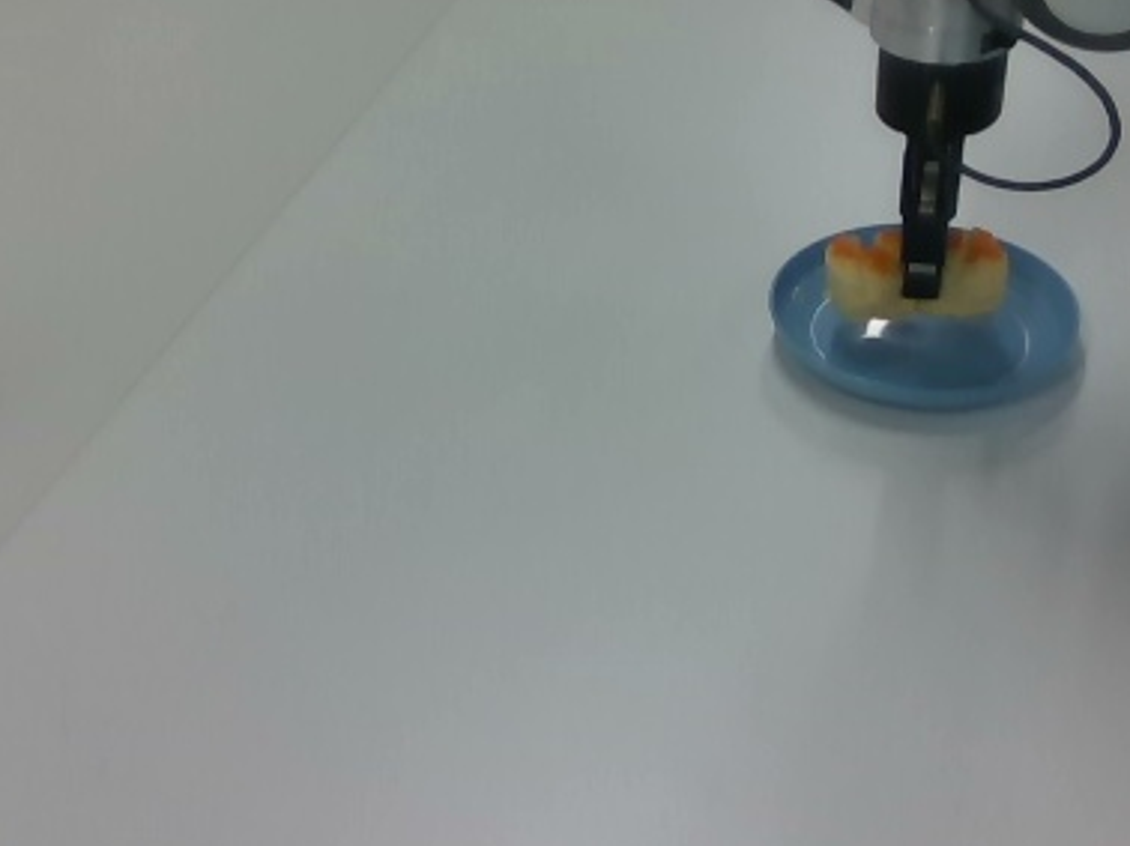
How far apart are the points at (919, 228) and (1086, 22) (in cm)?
20.7
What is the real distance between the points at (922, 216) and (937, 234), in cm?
1.9
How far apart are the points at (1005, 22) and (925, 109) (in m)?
0.068
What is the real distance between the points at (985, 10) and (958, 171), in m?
0.120
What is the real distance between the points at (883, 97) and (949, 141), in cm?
4.7
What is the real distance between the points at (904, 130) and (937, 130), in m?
0.020
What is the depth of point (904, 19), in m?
1.041
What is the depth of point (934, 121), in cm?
107.4
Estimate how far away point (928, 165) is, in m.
1.096
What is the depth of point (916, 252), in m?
1.126
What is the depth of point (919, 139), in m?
1.086
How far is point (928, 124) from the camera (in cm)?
107.8
